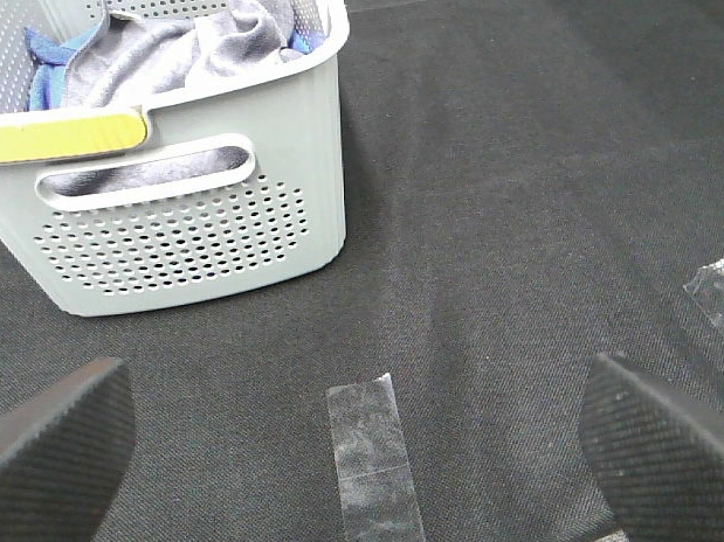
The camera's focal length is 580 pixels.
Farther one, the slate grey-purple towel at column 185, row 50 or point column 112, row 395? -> The slate grey-purple towel at column 185, row 50.
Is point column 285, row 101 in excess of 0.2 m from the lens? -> Yes.
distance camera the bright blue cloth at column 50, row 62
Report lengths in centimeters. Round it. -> 51 cm.
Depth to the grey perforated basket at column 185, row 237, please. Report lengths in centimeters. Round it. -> 39 cm.
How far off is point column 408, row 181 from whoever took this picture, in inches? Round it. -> 21 in.
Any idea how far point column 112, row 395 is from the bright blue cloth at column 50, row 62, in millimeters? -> 508 mm.
